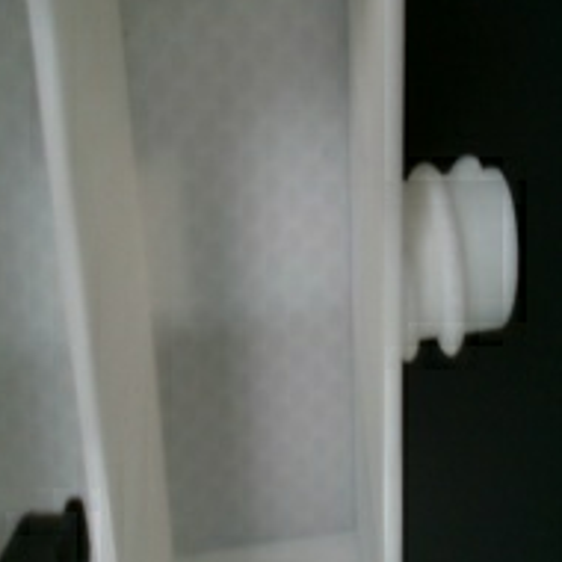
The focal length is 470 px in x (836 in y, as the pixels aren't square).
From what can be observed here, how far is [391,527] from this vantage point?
4.00 inches

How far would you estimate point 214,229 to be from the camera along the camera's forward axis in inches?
5.21

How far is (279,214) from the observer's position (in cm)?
13.2

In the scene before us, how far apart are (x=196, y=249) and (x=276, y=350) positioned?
2.9 centimetres

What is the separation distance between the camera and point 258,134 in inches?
5.05

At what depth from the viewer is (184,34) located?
0.406 ft

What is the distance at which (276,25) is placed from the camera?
124mm

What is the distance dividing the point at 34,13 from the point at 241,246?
0.06m

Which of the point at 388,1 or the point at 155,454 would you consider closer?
the point at 388,1

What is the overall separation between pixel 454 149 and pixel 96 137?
93mm

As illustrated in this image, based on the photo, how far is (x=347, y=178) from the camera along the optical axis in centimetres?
13.0

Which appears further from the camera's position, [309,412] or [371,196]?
[309,412]

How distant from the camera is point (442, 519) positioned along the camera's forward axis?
0.15 metres

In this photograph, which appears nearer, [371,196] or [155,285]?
[371,196]

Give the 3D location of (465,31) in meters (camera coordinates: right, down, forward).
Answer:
(0.050, -0.038, 0.125)

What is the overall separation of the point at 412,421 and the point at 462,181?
5.7cm

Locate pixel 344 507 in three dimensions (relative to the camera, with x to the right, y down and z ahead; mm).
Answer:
(20, 41, 148)

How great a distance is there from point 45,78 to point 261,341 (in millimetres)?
71

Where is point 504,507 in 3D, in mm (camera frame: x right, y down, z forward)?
(72, 41, 149)

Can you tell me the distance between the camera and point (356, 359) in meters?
0.14

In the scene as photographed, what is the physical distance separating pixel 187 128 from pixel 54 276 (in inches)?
1.78
